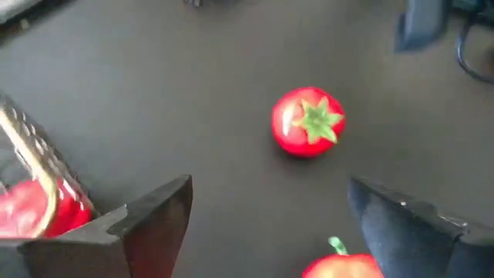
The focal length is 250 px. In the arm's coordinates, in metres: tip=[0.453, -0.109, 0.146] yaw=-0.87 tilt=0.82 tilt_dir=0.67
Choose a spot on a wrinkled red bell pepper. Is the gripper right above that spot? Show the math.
Wrinkled red bell pepper: at (25, 201)
Where the gripper would land: (256, 229)
Gap right in the picture ≈ -0.189 m
Gap up in the picture ≈ 0.016 m
Picture right, in the arm's axes = (cos(yaw), sin(yaw)) = (cos(-0.87), sin(-0.87)) = (0.645, -0.764)
Picture up, in the arm's axes = (-sin(yaw), cos(yaw)) = (0.764, 0.645)
Move = gap right × picture right + gap up × picture up = -0.189 × (0.645, -0.764) + 0.016 × (0.764, 0.645) = (-0.110, 0.155) m
Goal = tip + move = (0.453, -0.109) + (-0.110, 0.155) = (0.343, 0.046) m
Length of the move = √((-0.110)² + 0.155²) = 0.190 m
Lined up (within 0.02 m)? 0.190 ≥ 0.02, so no
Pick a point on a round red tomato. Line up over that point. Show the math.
Round red tomato: at (307, 116)
Where the gripper would land: (256, 229)
Gap right in the picture ≈ 0.044 m
Gap up in the picture ≈ 0.087 m
Picture right, in the arm's axes = (cos(yaw), sin(yaw)) = (cos(-0.87), sin(-0.87)) = (0.645, -0.764)
Picture up, in the arm's axes = (-sin(yaw), cos(yaw)) = (0.764, 0.645)
Move = gap right × picture right + gap up × picture up = 0.044 × (0.645, -0.764) + 0.087 × (0.764, 0.645) = (0.095, 0.022) m
Goal = tip + move = (0.453, -0.109) + (0.095, 0.022) = (0.548, -0.087) m
Length of the move = √(0.095² + 0.022²) = 0.098 m
Lined up to begin with (within 0.02 m)? 0.098 ≥ 0.02, so no
